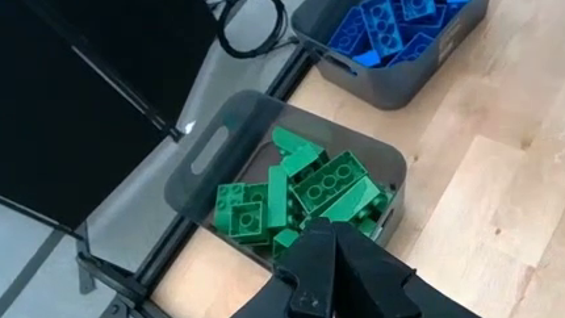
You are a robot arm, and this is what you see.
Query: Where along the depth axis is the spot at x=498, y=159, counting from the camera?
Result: 0.392 m, roughly.
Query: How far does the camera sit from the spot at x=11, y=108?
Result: It's about 1.249 m away.
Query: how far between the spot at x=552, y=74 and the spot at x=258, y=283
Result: It's about 0.355 m.
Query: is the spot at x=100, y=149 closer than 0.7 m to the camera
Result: No
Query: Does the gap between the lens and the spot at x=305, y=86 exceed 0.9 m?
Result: No
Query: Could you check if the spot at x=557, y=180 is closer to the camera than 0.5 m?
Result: Yes
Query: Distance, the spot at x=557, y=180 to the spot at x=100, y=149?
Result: Somewhere around 1.459 m.
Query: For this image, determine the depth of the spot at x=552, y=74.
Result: It's 0.413 m away.
